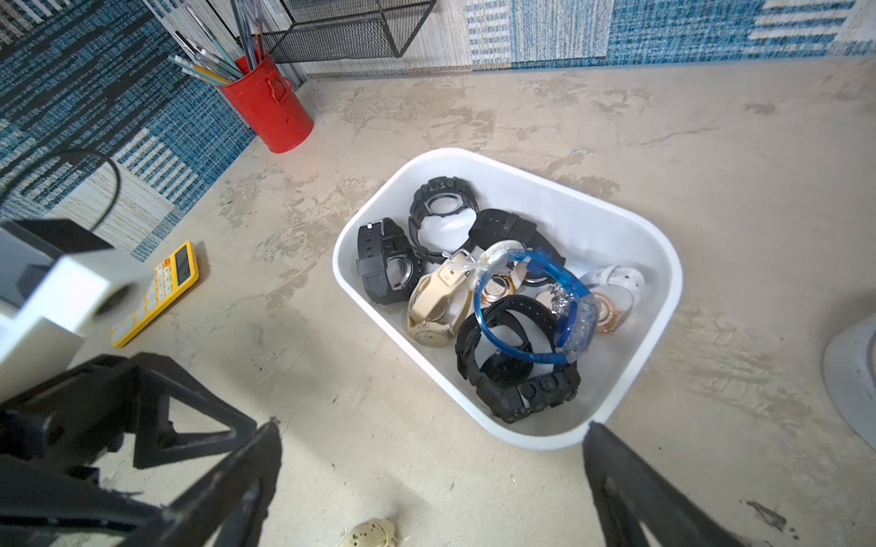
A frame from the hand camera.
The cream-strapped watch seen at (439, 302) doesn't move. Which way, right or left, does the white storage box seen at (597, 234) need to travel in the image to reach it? left
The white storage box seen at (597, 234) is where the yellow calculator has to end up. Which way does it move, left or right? right
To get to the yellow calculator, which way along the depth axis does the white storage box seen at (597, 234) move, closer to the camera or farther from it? farther
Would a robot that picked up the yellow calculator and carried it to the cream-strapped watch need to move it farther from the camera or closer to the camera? closer
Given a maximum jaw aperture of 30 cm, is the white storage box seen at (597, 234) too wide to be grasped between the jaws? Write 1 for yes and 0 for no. 0
